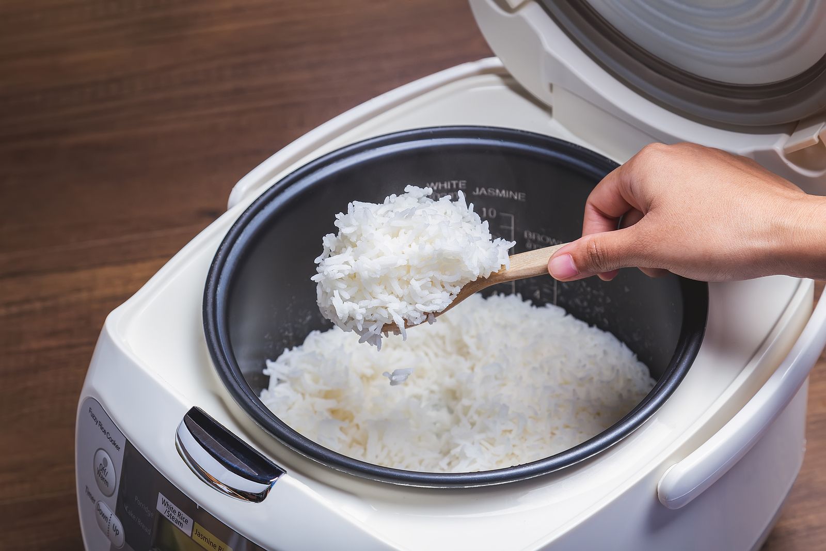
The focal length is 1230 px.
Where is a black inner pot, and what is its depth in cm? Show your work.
Location: (501, 197)
Endpoints: (211, 267), (703, 283)
Span in pixels = √((703 − 211)² + (283 − 267)²) = 492 px
True span ≈ 23.0 cm
Depth = focal length × true span ÷ span in pixels = 1230 × 23.0 ÷ 492 = 57.5 cm
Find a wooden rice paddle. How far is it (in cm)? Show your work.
Location: (502, 276)
Endpoints: (385, 332), (567, 243)
Span in pixels = √((567 − 385)² + (332 − 243)²) = 203 px
True span ≈ 8.7 cm
Depth = focal length × true span ÷ span in pixels = 1230 × 8.7 ÷ 203 = 52.7 cm
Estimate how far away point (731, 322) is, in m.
0.515
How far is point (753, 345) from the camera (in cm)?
50.6
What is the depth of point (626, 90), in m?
0.559
